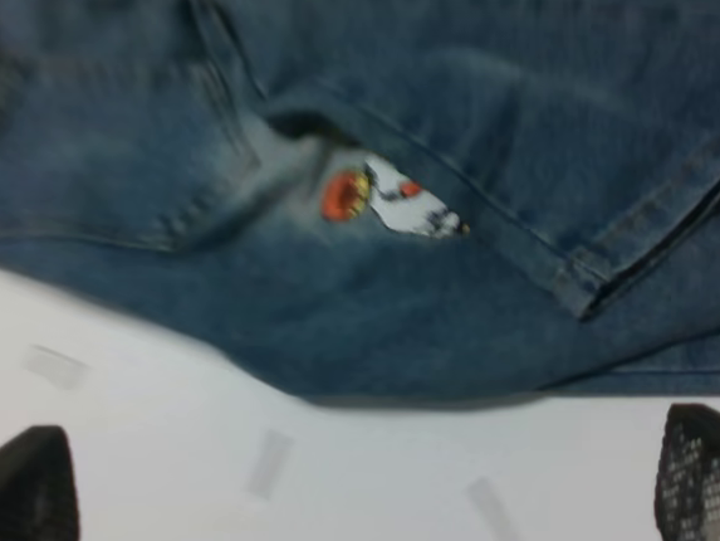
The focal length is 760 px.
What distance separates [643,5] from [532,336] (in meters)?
0.17

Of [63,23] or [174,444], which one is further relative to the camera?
[63,23]

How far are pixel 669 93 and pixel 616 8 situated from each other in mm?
51

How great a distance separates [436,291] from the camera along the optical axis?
352mm

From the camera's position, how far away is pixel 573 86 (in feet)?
1.22

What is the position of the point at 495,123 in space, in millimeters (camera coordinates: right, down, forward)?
(65, -70, 368)

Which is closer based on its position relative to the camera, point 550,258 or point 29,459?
point 29,459

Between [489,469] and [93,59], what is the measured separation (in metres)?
0.30

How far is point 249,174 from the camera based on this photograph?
0.38m

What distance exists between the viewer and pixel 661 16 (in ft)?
1.22

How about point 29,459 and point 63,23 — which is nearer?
point 29,459

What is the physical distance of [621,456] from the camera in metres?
0.33

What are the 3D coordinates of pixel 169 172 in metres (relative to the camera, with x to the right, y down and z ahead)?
(-0.098, -0.050, 0.394)

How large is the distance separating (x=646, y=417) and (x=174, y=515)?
0.22m

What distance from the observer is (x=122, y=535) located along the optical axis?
1.172ft

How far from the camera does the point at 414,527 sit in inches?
13.27

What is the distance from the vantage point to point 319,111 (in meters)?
0.39
